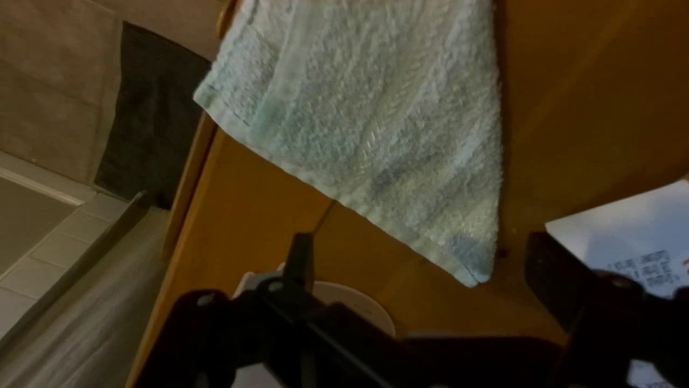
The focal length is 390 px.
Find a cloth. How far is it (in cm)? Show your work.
Pixel: (377, 118)
Edge pixels: (241, 143), (501, 143)
Size in the image = 501 - 241 = 260 px
Real size ≈ 15.6 cm
Depth = focal length * real size / size in the image = 390 * 15.6 / 260 = 23.4 cm
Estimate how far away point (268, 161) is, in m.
0.257
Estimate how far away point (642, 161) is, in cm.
23.9
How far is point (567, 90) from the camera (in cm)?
21.8
